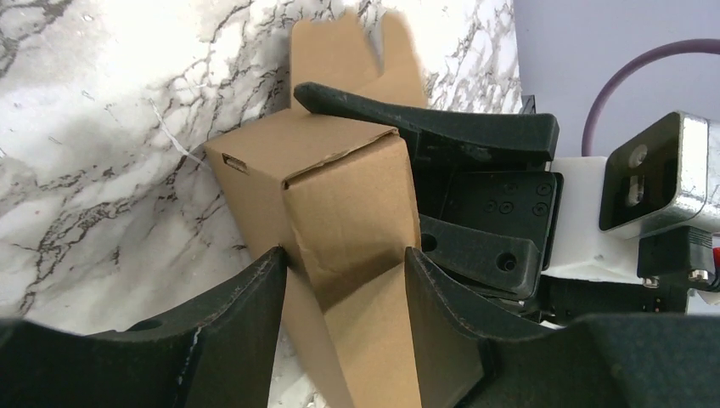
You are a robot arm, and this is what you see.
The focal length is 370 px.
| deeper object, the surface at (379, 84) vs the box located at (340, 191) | the surface at (379, 84) |
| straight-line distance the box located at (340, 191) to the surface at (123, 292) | 11.3 centimeters |
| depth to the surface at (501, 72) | 55.9 centimeters |
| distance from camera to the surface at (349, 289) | 14.2 centimeters |
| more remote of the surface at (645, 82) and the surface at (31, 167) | the surface at (645, 82) |
